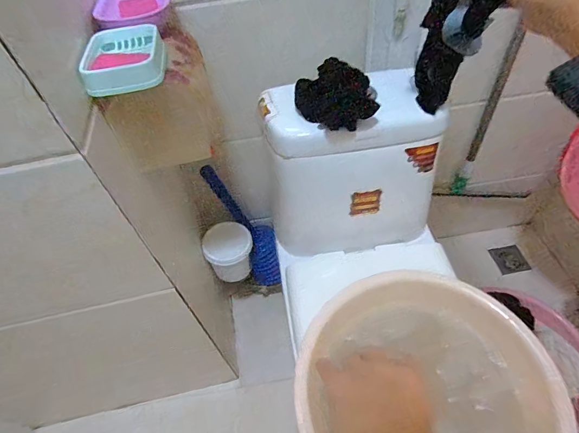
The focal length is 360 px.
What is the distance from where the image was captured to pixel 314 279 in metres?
0.805

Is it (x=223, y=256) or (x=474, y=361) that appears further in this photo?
(x=223, y=256)

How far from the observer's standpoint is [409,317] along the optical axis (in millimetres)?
579

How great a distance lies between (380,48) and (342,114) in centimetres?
21.2

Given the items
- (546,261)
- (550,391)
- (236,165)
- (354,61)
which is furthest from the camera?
(546,261)

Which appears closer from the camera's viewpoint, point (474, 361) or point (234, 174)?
point (474, 361)

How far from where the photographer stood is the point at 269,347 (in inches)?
46.83

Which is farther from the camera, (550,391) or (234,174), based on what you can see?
(234,174)

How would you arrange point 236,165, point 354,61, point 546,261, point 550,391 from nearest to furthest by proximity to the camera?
point 550,391 < point 354,61 < point 236,165 < point 546,261

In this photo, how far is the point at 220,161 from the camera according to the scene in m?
0.874

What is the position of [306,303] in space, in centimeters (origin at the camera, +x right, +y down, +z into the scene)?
(3.7, 19.0, 77.7)

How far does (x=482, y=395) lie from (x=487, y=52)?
0.752 m

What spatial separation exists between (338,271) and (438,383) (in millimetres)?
327

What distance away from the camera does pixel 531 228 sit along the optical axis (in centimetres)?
123.9

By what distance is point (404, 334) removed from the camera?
57.3 centimetres

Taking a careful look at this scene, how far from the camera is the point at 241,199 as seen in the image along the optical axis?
0.935 m

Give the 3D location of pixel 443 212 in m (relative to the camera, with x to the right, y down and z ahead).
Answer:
(0.561, -0.013, 1.299)

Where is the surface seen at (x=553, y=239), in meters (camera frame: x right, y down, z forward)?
(0.892, 0.078, 1.204)

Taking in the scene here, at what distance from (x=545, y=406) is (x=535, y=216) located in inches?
36.88

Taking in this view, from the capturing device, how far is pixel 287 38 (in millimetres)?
729

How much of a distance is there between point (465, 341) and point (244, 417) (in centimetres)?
76.3

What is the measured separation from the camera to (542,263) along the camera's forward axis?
1.231 metres

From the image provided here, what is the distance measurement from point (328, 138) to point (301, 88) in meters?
0.107
